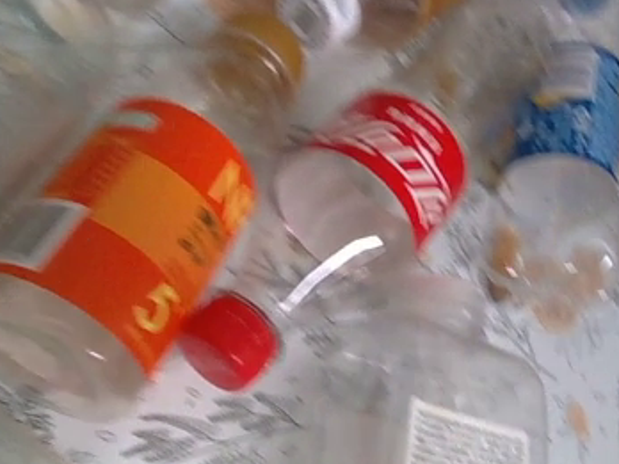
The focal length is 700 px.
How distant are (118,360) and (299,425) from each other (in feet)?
0.345

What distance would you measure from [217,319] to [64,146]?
0.240 feet

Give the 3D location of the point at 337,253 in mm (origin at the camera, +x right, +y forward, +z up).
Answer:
(10, 259, -8)

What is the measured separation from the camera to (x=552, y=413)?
34.1cm

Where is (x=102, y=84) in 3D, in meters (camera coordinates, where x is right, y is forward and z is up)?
(-0.075, 0.257, 0.053)

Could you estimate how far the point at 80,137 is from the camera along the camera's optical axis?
0.748ft

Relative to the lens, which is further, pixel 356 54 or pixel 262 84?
pixel 356 54

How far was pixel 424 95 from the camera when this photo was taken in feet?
1.199

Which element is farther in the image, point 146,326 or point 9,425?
point 146,326

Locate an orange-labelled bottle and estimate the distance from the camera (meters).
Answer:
(111, 237), 0.185 meters

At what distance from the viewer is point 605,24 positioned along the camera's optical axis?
422mm

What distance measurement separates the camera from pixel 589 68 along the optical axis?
0.354m

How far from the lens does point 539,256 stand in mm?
335

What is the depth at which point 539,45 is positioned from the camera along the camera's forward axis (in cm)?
42.4

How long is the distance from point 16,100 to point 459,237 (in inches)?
8.29

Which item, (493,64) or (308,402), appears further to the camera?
(493,64)

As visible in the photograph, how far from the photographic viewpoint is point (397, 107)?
26.9 cm

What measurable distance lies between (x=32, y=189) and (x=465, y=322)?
0.548 feet
